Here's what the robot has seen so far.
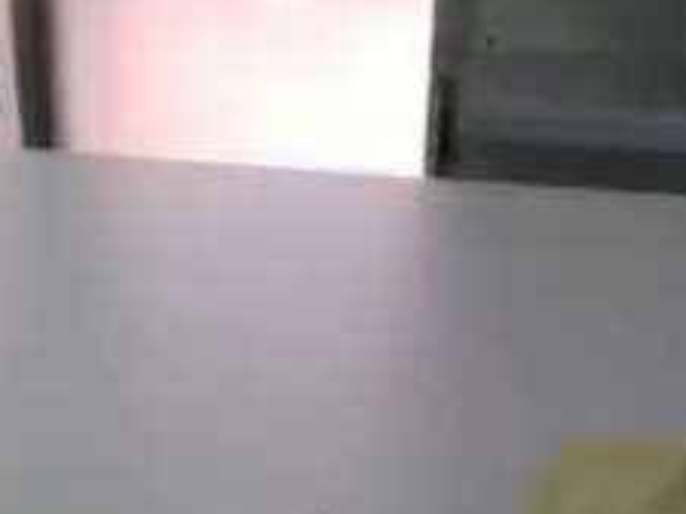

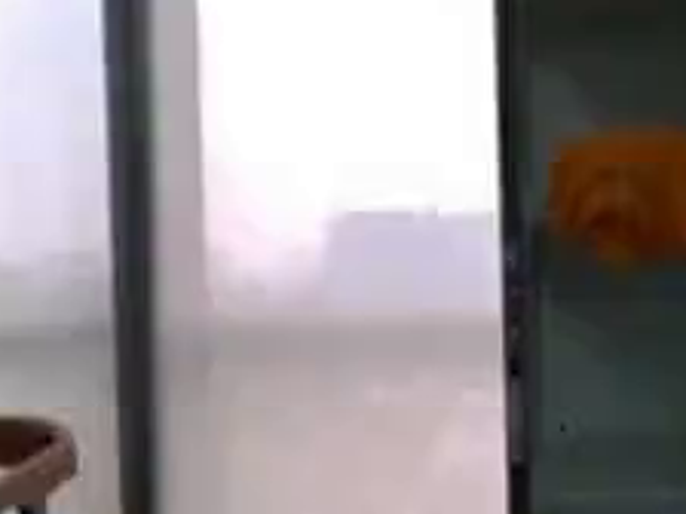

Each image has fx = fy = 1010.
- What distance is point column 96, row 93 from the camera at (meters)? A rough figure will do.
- Point column 96, row 93 has a depth from the camera of 1.94 m.
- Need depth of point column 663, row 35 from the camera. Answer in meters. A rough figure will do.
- Point column 663, row 35 sits 1.54 m from the camera.
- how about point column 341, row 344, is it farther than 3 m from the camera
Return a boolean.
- False
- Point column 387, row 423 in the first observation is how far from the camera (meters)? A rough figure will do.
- Point column 387, row 423 in the first observation appears at a camera distance of 0.34 m.
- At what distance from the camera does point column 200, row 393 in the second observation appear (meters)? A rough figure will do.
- Looking through the camera, point column 200, row 393 in the second observation is about 1.88 m away.
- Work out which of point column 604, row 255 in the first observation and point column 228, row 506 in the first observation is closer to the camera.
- Looking at point column 604, row 255 in the first observation and point column 228, row 506 in the first observation, the camera sits closer to point column 228, row 506 in the first observation.
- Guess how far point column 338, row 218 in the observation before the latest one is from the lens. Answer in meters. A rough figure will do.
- From the lens, point column 338, row 218 in the observation before the latest one is about 0.55 m away.
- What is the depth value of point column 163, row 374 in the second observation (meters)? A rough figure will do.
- The depth at point column 163, row 374 in the second observation is 1.90 m.
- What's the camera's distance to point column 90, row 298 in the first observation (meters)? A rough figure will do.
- From where the picture was taken, point column 90, row 298 in the first observation is about 0.44 m away.
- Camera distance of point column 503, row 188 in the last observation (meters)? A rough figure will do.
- Relative to the camera, point column 503, row 188 in the last observation sits at a depth of 1.08 m.
